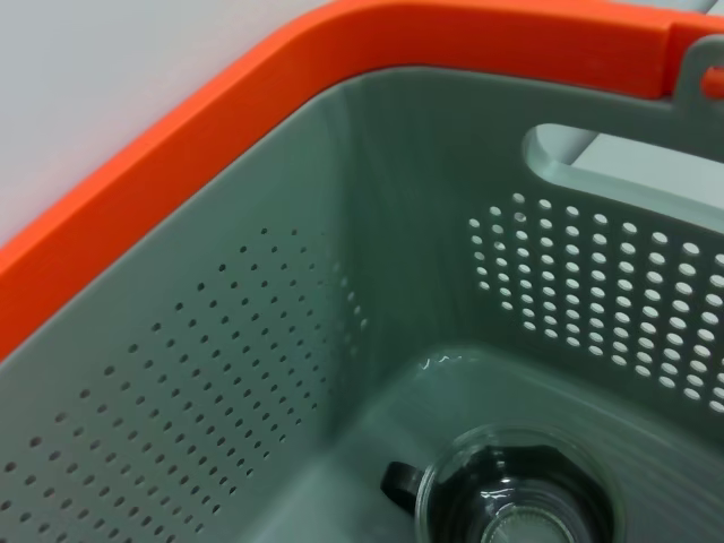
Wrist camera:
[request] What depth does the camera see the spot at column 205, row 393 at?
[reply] Approx. 26.0 centimetres
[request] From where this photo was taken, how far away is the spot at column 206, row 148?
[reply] Approx. 21.4 centimetres
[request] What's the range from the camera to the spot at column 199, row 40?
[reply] Approx. 21.0 centimetres
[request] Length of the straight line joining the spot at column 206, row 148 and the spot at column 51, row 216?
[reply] Approx. 4.9 centimetres
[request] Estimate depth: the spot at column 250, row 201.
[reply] Approx. 23.4 centimetres
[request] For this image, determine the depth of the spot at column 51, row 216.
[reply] Approx. 19.6 centimetres
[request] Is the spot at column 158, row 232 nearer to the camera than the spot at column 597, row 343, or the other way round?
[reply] The spot at column 158, row 232
